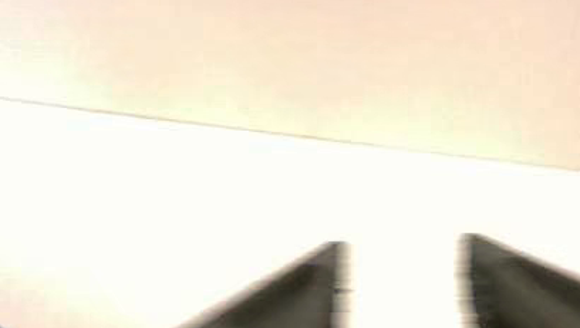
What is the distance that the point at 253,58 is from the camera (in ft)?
2.53

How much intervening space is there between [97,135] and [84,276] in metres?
0.26

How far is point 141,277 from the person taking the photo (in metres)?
0.65

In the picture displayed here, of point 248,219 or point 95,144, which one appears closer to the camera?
point 248,219

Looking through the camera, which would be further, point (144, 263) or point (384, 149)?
point (384, 149)

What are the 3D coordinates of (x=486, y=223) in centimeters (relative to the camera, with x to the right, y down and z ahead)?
(21.9, 6.6, 65.2)

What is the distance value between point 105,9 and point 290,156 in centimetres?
30.2

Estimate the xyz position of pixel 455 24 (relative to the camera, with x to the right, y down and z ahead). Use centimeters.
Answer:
(18.3, -15.4, 64.7)

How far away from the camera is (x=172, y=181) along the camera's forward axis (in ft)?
2.54

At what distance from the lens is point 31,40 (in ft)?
2.89

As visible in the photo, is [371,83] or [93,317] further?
[371,83]

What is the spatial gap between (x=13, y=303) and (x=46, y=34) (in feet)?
1.26

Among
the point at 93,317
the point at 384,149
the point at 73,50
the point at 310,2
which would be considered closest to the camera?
the point at 93,317

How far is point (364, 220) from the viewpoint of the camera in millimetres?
680

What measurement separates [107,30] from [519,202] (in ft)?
1.86

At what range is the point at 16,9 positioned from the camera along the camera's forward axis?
85.4 centimetres

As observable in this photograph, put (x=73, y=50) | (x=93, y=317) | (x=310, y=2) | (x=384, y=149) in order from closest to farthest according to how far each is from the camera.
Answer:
(x=93, y=317), (x=310, y=2), (x=384, y=149), (x=73, y=50)

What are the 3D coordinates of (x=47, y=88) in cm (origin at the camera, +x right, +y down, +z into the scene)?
(-34.7, -11.1, 93.0)

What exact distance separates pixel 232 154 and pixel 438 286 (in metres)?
0.33

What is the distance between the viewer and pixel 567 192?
677mm

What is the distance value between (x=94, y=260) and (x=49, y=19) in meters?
0.36

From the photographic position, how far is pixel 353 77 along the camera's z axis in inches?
28.94

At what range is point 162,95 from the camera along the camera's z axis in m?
0.86
